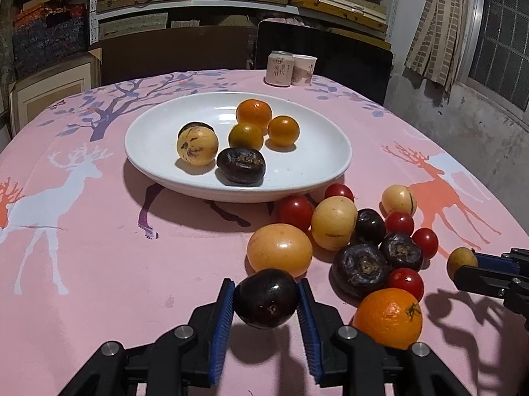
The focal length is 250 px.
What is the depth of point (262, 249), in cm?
15.6
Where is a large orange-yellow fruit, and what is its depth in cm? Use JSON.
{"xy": [388, 315], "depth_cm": 11.8}
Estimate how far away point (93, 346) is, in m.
0.111
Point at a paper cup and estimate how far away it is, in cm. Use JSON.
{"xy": [304, 63], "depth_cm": 51.7}
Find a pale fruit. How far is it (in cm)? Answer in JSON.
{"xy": [333, 221], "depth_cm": 16.9}
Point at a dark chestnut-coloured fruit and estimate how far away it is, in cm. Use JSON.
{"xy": [264, 298], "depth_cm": 10.5}
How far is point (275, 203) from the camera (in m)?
0.198
